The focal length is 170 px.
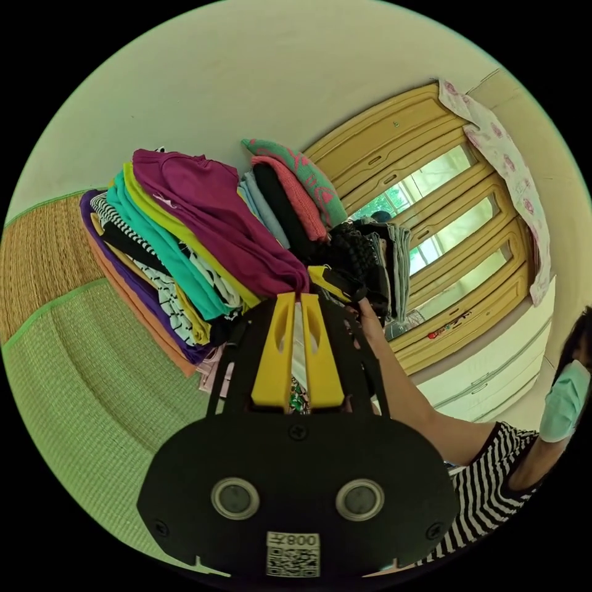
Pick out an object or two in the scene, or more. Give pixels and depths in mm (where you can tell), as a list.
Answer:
- woven mat (79, 382)
- folded purple short sleeve shirt (210, 216)
- wooden wardrobe (443, 216): 753 mm

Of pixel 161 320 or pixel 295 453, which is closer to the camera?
pixel 295 453

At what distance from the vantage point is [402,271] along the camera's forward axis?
2.211ft

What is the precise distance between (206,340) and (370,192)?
994mm

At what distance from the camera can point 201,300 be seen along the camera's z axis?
0.234m

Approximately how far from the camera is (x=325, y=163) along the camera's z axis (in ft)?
2.641

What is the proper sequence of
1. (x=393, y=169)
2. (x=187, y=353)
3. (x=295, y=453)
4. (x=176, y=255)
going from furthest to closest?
(x=393, y=169)
(x=187, y=353)
(x=176, y=255)
(x=295, y=453)

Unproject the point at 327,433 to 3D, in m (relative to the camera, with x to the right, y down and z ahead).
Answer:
(0.010, 0.044, 0.046)

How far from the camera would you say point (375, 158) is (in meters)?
0.682

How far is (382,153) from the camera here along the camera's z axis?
2.155ft

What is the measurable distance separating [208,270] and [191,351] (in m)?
0.166

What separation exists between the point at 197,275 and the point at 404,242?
0.775 m

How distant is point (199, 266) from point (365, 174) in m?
0.956

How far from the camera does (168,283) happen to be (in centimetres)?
26.2

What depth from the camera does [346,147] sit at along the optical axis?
714 millimetres

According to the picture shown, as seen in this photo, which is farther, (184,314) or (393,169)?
(393,169)

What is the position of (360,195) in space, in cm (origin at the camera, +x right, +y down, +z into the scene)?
(34.6, -57.3, 81.4)

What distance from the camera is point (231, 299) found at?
0.797 ft
